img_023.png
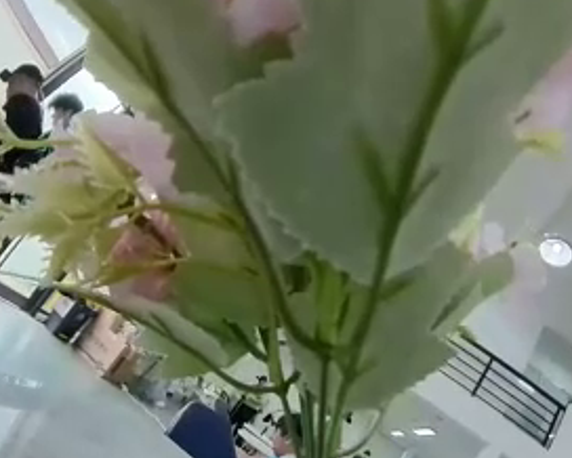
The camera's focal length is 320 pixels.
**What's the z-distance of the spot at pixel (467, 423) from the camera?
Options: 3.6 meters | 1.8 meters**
3.6 meters

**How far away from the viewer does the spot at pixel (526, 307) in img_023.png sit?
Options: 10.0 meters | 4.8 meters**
4.8 meters

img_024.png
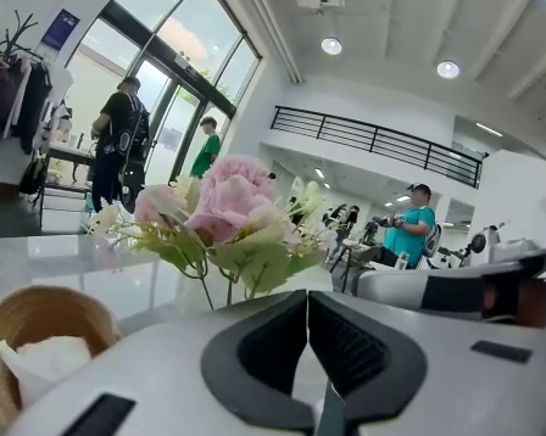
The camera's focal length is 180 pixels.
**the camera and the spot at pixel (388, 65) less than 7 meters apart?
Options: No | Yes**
Yes

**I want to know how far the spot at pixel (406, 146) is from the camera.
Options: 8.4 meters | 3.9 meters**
3.9 meters

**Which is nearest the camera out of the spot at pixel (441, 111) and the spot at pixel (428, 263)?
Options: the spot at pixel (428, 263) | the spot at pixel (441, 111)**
the spot at pixel (428, 263)

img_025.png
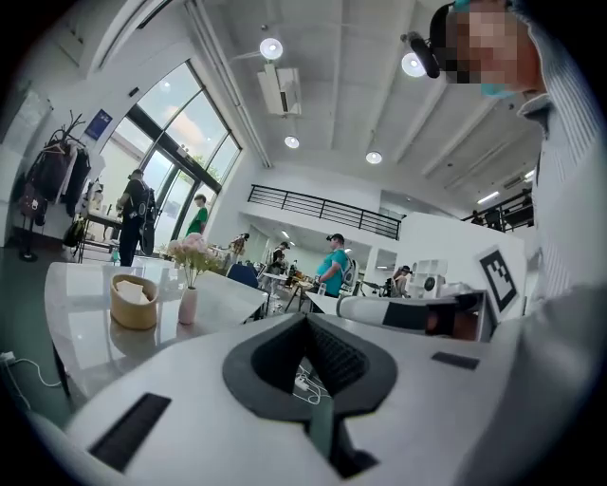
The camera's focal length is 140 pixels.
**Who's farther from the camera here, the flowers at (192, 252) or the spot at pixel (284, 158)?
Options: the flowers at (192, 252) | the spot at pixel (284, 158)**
the spot at pixel (284, 158)

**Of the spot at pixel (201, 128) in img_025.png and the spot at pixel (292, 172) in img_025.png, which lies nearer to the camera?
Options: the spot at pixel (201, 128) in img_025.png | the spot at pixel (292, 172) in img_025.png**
the spot at pixel (201, 128) in img_025.png

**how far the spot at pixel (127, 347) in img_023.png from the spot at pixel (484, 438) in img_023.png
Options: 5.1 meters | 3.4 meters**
5.1 meters

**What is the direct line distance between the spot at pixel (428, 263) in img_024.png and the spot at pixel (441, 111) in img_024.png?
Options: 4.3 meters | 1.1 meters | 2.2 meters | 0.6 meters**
4.3 meters

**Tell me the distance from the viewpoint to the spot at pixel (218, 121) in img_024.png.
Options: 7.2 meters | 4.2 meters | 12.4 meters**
4.2 meters

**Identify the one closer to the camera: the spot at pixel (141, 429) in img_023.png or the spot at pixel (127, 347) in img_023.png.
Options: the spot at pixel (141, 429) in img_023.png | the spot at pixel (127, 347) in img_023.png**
the spot at pixel (141, 429) in img_023.png

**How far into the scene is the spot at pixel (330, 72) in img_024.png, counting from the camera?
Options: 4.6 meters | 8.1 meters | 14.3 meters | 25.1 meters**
4.6 meters

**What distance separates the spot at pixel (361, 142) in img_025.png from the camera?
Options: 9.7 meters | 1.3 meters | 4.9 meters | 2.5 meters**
4.9 meters

